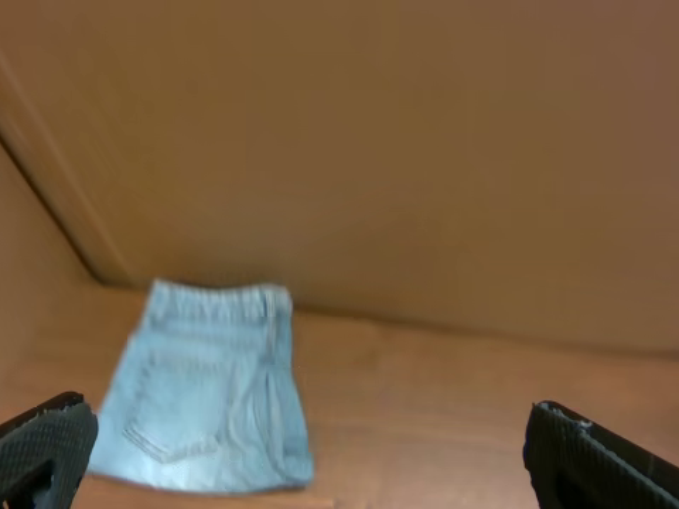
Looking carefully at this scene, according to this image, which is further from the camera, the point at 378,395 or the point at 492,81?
the point at 378,395

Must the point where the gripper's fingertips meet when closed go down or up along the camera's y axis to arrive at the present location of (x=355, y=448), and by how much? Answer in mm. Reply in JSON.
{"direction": "down", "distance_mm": 201}

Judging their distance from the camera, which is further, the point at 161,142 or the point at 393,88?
the point at 161,142

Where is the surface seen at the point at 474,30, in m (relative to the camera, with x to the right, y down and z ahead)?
(0.102, -0.170, 0.353)

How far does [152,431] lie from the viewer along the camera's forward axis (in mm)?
528

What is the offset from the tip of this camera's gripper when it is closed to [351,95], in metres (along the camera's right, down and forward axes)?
(0.017, -0.175, 0.313)

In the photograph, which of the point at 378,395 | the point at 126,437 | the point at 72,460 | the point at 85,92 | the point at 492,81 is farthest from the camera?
the point at 378,395

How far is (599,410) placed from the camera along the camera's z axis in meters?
0.60

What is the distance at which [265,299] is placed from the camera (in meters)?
0.61

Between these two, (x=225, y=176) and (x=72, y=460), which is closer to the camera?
(x=72, y=460)

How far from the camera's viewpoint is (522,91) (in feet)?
1.26

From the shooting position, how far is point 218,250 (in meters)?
0.62

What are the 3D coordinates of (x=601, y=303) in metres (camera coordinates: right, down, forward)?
(0.321, 0.060, 0.582)

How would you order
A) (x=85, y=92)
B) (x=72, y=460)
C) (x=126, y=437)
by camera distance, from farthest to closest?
(x=126, y=437)
(x=85, y=92)
(x=72, y=460)

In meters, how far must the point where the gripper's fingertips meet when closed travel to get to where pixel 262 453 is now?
0.46

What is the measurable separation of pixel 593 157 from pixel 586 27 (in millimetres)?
124

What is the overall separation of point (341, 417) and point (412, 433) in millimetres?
89

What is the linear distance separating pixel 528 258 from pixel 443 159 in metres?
0.17

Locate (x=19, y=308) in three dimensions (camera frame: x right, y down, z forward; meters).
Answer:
(-0.457, 0.078, 0.622)

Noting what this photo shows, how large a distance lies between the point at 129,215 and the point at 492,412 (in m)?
0.54

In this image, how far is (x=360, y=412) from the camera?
0.59m

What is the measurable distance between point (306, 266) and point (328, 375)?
15.2 centimetres

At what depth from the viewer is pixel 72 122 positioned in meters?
0.48

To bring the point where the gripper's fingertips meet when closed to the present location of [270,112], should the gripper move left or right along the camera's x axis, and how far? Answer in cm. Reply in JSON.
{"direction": "left", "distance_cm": 5.9}

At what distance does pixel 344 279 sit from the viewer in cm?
62.6

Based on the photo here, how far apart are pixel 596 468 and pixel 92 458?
568mm

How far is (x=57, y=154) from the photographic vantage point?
528mm
